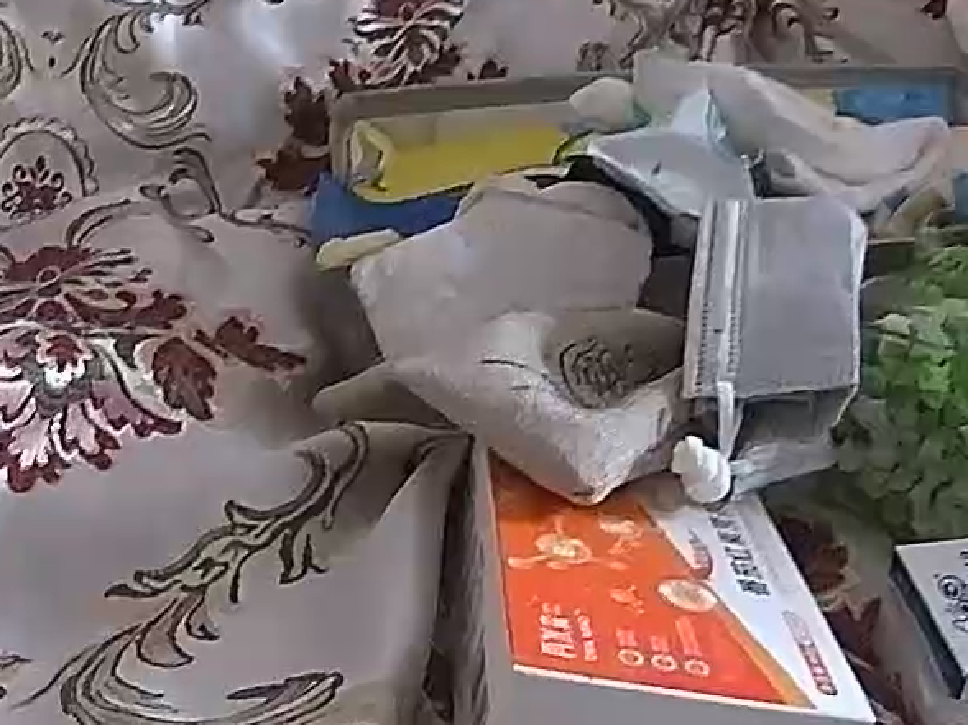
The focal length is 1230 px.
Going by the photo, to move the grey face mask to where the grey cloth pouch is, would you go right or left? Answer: left
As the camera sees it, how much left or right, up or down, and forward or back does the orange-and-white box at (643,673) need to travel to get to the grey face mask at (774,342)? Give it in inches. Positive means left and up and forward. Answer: (-1.8, +2.9, +3.0)
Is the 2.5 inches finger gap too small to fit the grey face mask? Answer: No.
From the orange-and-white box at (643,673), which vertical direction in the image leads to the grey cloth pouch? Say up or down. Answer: up
